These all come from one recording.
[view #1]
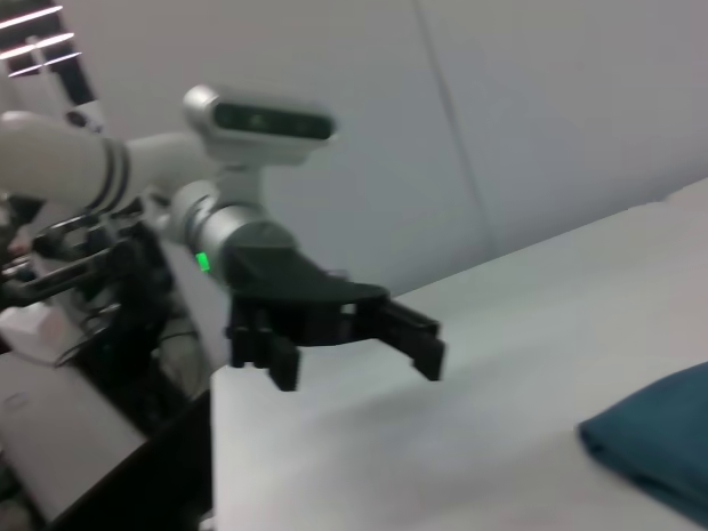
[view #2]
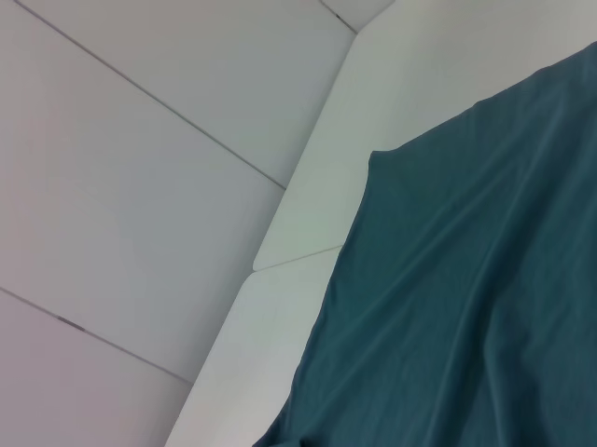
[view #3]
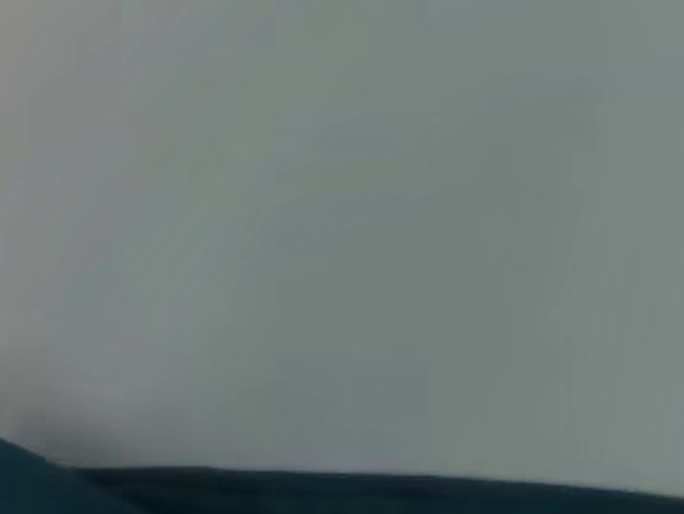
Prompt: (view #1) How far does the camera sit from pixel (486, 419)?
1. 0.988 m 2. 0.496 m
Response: 2. 0.496 m

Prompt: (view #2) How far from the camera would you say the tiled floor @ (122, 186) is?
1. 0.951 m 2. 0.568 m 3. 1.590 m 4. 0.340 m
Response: 1. 0.951 m

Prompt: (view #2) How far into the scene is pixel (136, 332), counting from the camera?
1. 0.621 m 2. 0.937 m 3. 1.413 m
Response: 2. 0.937 m

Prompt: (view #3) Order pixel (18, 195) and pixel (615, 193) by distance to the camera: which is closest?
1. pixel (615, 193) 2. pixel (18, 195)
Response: 1. pixel (615, 193)

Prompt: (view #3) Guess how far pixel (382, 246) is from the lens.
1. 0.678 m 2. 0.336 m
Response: 2. 0.336 m

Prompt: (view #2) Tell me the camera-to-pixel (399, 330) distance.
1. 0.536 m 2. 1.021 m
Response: 1. 0.536 m

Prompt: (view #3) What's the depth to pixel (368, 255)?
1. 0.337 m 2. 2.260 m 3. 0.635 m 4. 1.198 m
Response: 1. 0.337 m

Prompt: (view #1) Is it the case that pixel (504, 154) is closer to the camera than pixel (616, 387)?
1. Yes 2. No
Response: 2. No

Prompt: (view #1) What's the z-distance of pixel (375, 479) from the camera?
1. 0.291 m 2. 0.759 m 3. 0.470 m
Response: 3. 0.470 m

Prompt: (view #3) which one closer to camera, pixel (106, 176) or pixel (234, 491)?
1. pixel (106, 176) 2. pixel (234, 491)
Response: 2. pixel (234, 491)

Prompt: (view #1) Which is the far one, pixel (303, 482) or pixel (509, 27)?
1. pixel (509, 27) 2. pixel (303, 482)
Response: 1. pixel (509, 27)

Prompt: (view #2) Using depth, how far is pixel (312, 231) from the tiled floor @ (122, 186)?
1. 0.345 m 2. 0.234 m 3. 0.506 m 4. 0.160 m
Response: 1. 0.345 m

